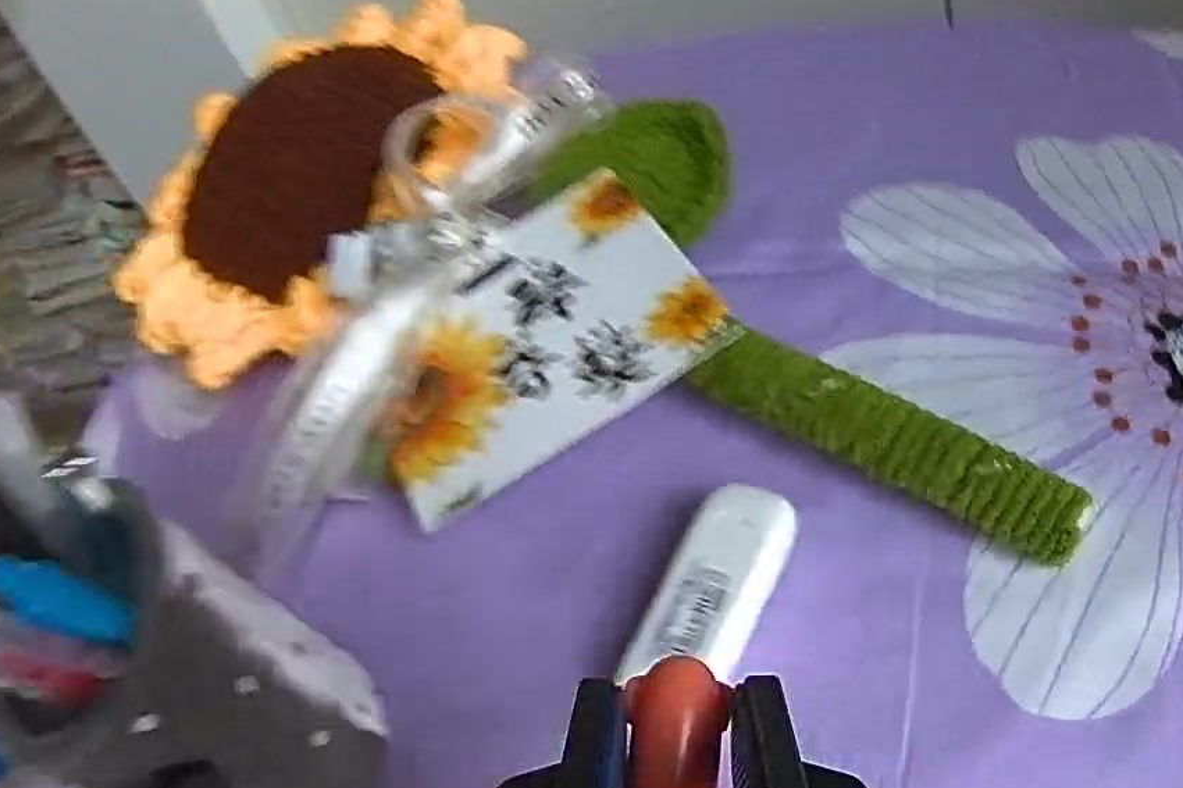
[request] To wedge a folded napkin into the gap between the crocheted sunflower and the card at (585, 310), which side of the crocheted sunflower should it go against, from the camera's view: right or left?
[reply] right
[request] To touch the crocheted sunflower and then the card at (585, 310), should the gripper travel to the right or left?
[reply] right
